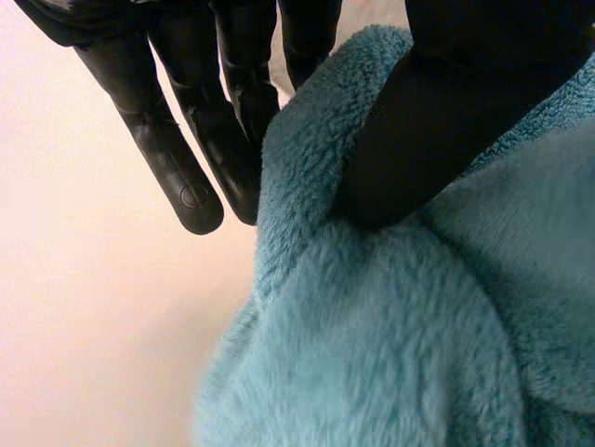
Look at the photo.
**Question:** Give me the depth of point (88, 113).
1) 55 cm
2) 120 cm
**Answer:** 1) 55 cm

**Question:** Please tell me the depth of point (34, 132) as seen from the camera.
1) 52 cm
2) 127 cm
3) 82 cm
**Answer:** 1) 52 cm

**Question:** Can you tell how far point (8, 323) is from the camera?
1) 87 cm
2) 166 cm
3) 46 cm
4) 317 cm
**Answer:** 3) 46 cm

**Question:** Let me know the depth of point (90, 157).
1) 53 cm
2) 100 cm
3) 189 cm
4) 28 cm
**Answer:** 1) 53 cm

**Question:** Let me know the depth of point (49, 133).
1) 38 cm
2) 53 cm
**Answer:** 2) 53 cm

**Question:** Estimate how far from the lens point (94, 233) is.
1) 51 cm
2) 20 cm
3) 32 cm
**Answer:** 1) 51 cm

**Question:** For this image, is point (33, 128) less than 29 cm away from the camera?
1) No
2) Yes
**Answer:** 1) No

